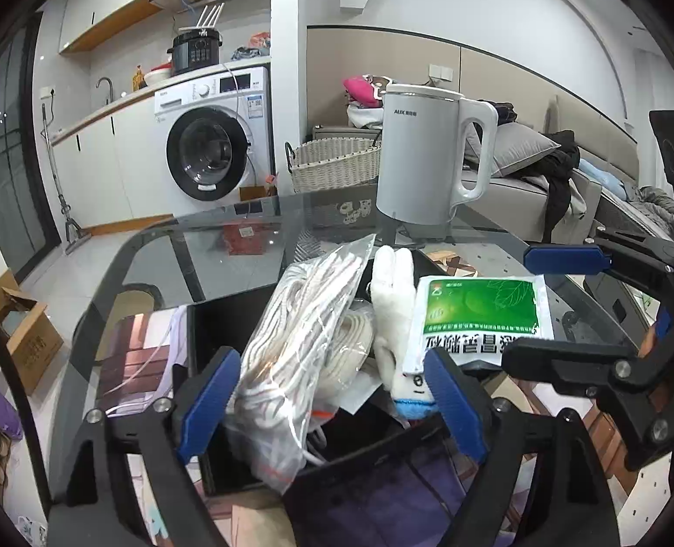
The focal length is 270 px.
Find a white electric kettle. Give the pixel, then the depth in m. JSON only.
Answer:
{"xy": [422, 162], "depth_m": 0.368}

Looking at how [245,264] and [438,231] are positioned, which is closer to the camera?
[245,264]

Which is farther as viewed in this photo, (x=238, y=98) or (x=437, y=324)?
(x=238, y=98)

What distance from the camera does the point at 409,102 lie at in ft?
1.050

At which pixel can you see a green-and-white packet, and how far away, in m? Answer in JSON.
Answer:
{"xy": [483, 310], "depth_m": 0.138}

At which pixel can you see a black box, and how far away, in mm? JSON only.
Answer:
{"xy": [204, 331], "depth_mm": 152}

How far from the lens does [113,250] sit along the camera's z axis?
1.265 metres

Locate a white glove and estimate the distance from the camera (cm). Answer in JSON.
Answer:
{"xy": [394, 318], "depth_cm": 15.3}

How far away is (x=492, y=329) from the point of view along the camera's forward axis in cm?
12.7

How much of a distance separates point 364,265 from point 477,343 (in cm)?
7.3

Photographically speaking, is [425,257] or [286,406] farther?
[425,257]

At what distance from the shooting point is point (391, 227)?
16.39 inches

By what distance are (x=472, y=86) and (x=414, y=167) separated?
1.726 m

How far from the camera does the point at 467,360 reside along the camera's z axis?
120 mm

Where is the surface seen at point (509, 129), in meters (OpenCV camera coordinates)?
(0.952, -0.798, 1.093)

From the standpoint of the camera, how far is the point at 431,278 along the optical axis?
17.0 cm

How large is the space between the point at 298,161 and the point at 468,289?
1.162 m

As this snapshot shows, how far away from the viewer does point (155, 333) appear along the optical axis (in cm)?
22.2

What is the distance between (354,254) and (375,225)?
30.0 cm

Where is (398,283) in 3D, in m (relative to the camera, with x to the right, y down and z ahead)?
(0.039, 0.006, 0.166)

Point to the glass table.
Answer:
(230, 257)

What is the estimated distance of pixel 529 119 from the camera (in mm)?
1428
